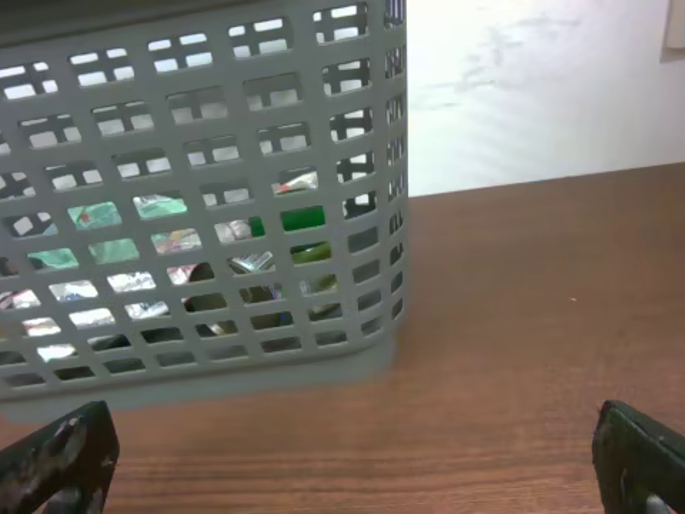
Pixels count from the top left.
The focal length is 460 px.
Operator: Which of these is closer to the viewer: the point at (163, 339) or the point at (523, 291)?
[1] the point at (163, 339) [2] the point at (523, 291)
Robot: 1
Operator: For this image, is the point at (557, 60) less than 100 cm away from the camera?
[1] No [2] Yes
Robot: 2
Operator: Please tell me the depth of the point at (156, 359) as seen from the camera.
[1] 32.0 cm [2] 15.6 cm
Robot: 1
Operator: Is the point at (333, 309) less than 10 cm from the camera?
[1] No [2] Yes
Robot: 1
